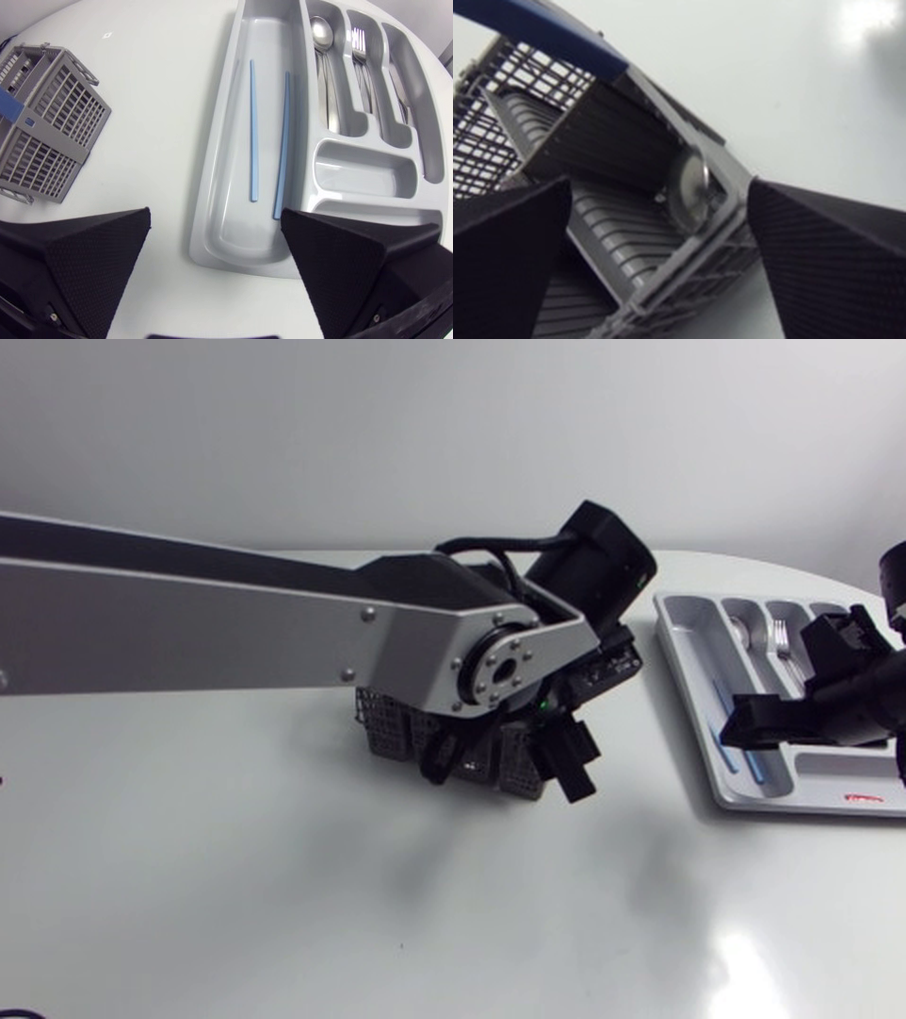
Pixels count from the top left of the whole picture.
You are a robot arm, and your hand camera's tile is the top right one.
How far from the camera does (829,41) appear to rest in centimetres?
23.8

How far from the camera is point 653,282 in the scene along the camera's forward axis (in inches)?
5.08

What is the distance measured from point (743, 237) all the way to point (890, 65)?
14.3cm

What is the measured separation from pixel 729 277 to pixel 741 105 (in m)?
0.108

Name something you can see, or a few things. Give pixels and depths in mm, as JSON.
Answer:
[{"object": "cutlery basket", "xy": [549, 153], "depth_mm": 164}]

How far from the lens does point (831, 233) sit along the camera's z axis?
0.070 meters

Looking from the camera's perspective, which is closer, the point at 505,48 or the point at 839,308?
the point at 839,308

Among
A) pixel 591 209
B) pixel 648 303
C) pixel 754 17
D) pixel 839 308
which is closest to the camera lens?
pixel 839 308

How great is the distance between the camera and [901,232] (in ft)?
0.195

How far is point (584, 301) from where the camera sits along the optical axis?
209mm

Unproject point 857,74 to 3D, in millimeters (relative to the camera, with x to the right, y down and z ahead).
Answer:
(107, -53, 227)

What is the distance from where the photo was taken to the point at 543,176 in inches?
6.74

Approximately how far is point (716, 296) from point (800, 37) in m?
0.165

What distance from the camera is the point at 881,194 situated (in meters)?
0.211

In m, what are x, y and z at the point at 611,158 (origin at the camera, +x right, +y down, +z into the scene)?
(-0.032, -0.005, 0.194)

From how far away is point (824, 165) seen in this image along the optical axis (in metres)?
0.228

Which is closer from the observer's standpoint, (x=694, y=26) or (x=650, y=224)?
(x=650, y=224)

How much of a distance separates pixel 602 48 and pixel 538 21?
29mm
